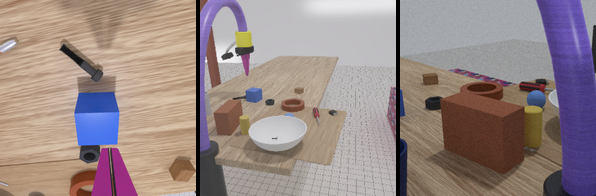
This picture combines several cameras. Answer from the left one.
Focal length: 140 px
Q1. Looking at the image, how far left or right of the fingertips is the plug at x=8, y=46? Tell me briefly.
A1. Approximately 12.8 centimetres left.

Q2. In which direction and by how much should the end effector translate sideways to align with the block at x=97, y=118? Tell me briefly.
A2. Just about 1.1 centimetres left.

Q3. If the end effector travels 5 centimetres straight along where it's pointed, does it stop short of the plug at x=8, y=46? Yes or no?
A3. yes

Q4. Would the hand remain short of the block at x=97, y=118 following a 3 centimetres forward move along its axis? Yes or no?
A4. yes

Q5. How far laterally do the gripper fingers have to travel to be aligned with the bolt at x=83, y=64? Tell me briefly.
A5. Best guess: 3.0 centimetres left.

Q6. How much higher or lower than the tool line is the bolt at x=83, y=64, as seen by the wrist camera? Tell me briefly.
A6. You need 4.1 centimetres up.

